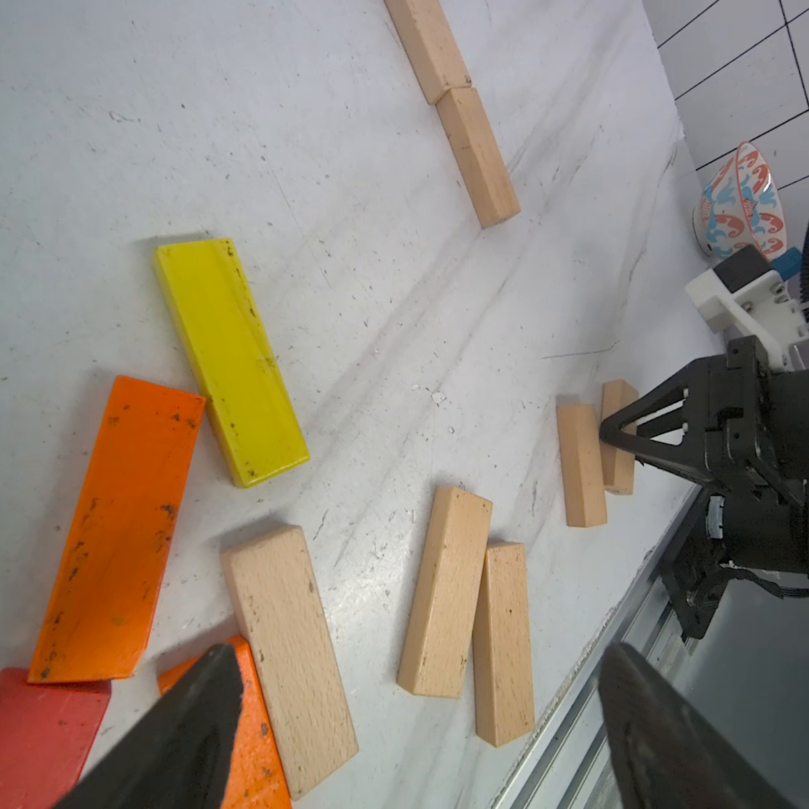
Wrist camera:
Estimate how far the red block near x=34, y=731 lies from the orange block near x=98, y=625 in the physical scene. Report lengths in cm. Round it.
roughly 3 cm
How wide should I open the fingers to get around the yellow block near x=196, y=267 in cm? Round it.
The yellow block near x=196, y=267: about 3 cm.
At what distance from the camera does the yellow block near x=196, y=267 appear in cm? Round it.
It's roughly 17 cm from the lens.
